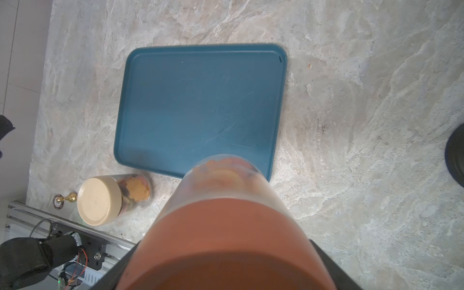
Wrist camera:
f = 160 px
Quick one: is the lid seen at (99, 195) under 20 centimetres wide? Reply YES or NO. YES
Estimate depth: the lid seen at (99, 195). In centimetres, please. Number only. 29.0
